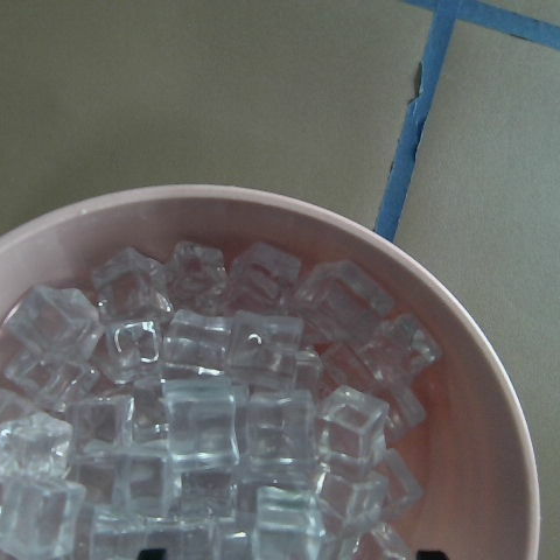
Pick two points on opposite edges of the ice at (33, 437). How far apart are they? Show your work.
Real size ≈ 2.1 cm
Opposite edges: (32, 475), (35, 413)
Apparent size = √((35 − 32)² + (475 − 413)²) = 62 px
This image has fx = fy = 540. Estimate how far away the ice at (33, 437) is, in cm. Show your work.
Depth = focal length × real size / apparent size = 540 × 2.1 / 62 = 18.3 cm
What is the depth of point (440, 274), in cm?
25.2
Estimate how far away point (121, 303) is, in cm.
19.6
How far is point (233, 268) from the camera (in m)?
0.201
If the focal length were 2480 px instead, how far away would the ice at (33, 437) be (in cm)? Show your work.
Depth = focal length × real size / apparent size = 2480 × 2.1 / 62 = 84.0 cm
